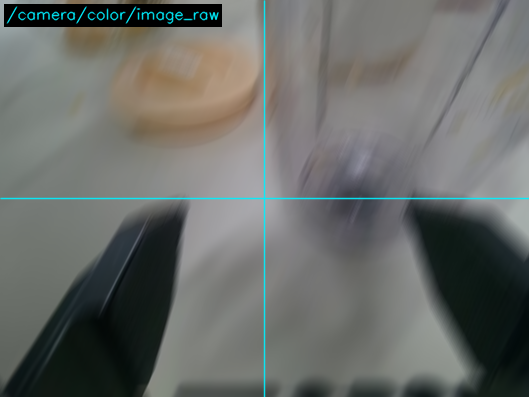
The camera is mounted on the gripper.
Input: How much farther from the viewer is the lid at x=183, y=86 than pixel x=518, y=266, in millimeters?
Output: 222
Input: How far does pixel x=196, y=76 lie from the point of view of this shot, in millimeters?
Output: 274
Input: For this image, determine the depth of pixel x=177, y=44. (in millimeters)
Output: 305
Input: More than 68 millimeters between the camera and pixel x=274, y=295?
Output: Yes.
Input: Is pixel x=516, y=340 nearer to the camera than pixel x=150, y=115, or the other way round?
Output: pixel x=516, y=340
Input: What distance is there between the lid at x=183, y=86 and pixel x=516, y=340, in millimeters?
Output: 281
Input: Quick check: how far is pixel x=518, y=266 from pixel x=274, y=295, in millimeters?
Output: 119
